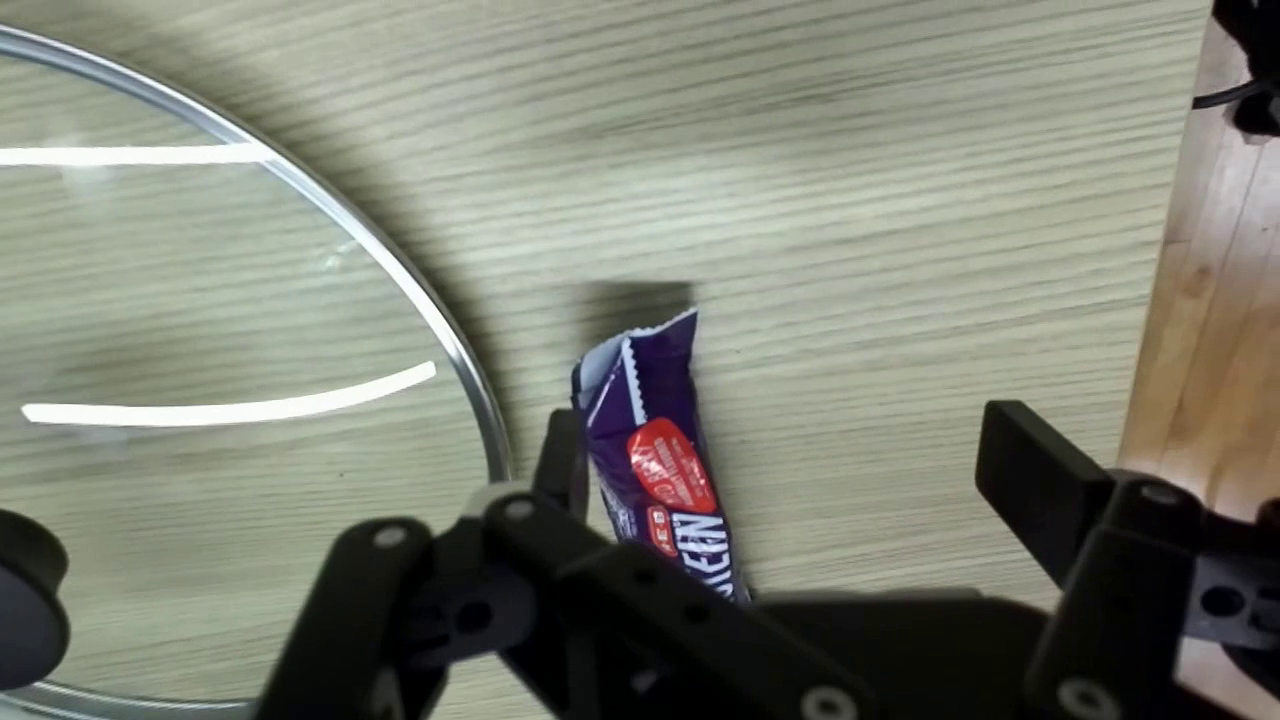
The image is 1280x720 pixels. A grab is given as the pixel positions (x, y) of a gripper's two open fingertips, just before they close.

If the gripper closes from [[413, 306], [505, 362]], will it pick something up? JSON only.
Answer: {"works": false, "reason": "slips"}

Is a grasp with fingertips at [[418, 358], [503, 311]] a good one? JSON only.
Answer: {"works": true}

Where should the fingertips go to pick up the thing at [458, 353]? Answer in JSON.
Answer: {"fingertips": [[391, 315], [476, 270]]}

